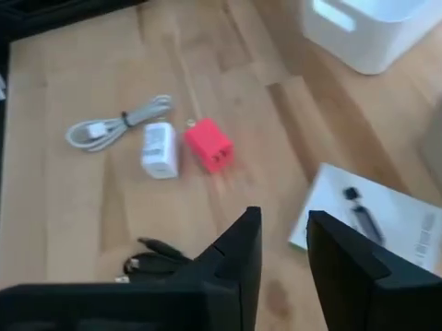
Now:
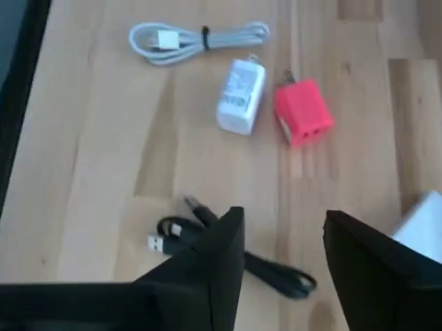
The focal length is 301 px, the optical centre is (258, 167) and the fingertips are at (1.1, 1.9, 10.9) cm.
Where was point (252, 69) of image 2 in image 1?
[159, 127]
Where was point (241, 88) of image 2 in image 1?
[154, 142]
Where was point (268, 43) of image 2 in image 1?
[175, 107]
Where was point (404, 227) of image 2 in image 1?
[310, 195]
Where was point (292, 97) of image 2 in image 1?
[195, 135]
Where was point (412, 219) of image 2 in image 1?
[314, 188]
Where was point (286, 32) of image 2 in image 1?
[186, 95]
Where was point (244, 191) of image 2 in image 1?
[186, 218]
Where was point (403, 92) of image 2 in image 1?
[284, 105]
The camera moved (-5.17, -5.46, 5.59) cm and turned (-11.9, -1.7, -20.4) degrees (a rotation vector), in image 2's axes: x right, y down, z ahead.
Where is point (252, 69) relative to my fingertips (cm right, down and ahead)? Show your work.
Same point in image 1: (159, 127)
Lens distortion: small
With the camera's turn undone = (159, 127) rotated by (11.9, 1.7, 20.4) degrees = (195, 30)
Parallax in x = 195 - 252 = -57 px
Pixels from centre = 195 - 258 = -63 px
Depth = (focal length * move right - pixels from centre * move ahead) / parallax = (301 * (-5.17) - (-63) * 5.59) / (-57) = (-1556.17 - (-352.17)) / (-57) = -1204 / (-57) = 21.1 cm
Right of the camera = (x - centre x) * depth / focal length = (252 - 258) * 21.1 / 301 = -0.4 cm
Down from the camera = (y - centre y) * depth / focal length = (69 - 167) * 21.1 / 301 = -6.9 cm
From the fingertips = (right, down, depth) - fingertips = (-0.4, -6.9, 21.1) - (1.1, 1.9, 10.9) = (-1.5, -8.8, 10.2) cm
Between the fingers? no
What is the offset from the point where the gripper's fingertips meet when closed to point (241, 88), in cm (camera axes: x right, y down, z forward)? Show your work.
Same point in image 1: (154, 142)
Lens distortion: small
With the camera's turn undone = (154, 142) rotated by (11.9, 1.7, 20.4) degrees = (186, 43)
Parallax in x = 186 - 241 = -55 px
Pixels from centre = 186 - 258 = -72 px
Depth = (focal length * move right - pixels from centre * move ahead) / parallax = (301 * (-5.17) - (-72) * 5.59) / (-55) = (-1556.17 - (-402.48)) / (-55) = -1153.69 / (-55) = 21.0 cm
Right of the camera = (x - centre x) * depth / focal length = (241 - 258) * 21.0 / 301 = -1.2 cm
Down from the camera = (y - centre y) * depth / focal length = (88 - 167) * 21.0 / 301 = -5.5 cm
From the fingertips = (right, down, depth) - fingertips = (-1.2, -5.5, 21.0) - (1.1, 1.9, 10.9) = (-2.3, -7.4, 10.1) cm
Between the fingers? no
